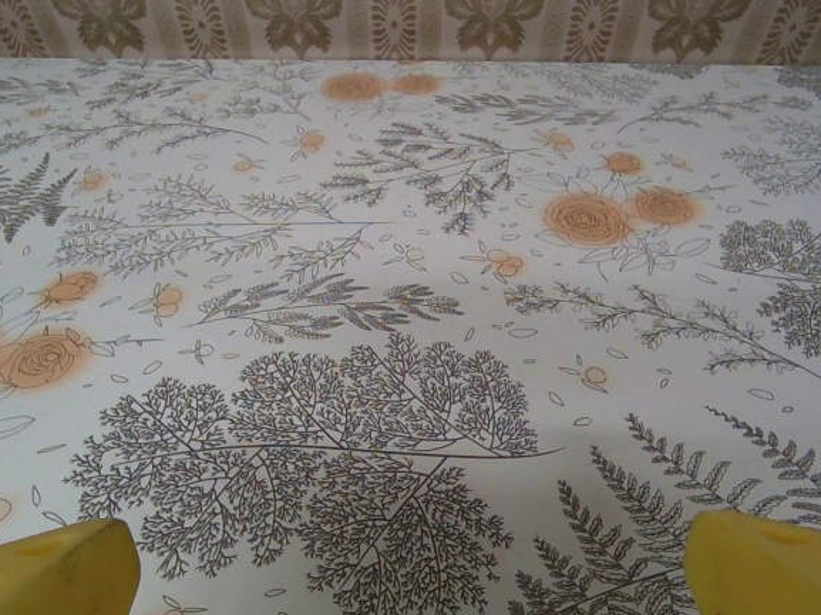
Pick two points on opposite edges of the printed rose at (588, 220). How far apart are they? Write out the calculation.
True size ≈ 3.8 cm
Endpoints: (545, 220), (625, 220)
Apparent size = 625 - 545 = 80 px
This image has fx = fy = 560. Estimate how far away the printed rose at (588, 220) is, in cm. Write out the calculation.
Depth = focal length · true size / apparent size = 560 · 3.8 / 80 = 26.6 cm
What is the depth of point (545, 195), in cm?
27.9
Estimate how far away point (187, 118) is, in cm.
33.2
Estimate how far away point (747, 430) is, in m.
0.191
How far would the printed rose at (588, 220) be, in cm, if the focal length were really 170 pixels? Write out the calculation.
Depth = focal length · true size / apparent size = 170 · 3.8 / 80 = 8.1 cm
